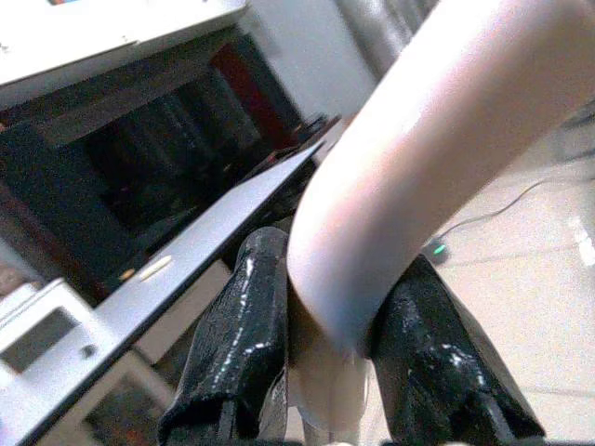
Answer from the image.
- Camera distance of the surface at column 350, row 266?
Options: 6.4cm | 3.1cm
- 6.4cm
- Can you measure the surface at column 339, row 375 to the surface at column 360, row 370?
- 0.5cm
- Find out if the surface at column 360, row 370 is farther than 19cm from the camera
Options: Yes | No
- No
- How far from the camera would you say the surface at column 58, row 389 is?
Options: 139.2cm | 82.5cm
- 82.5cm
